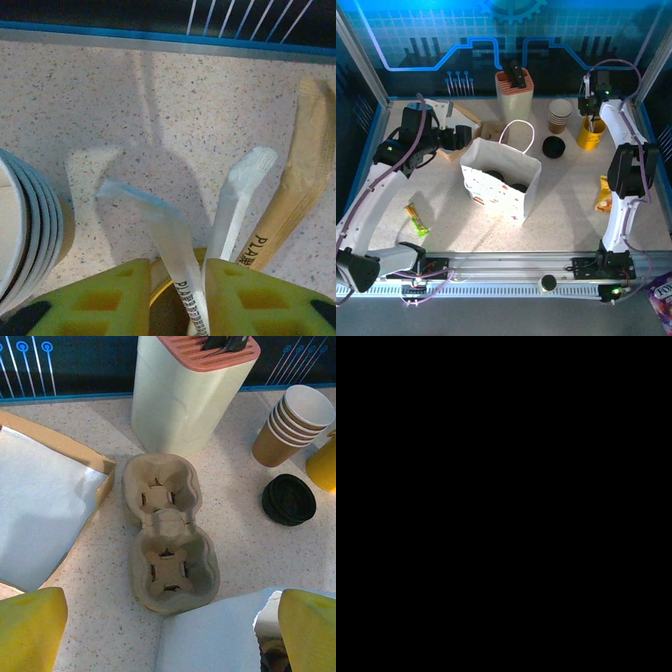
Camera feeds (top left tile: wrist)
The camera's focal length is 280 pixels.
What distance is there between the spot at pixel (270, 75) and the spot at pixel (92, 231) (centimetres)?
approximately 24.2 centimetres
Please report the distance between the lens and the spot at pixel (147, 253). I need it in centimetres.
approximately 24.1 centimetres
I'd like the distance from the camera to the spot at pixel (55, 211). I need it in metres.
approximately 0.143 metres
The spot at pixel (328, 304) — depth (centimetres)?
approximately 6.0 centimetres
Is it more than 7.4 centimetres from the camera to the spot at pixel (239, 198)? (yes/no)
yes
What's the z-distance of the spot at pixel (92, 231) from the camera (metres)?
approximately 0.241 metres
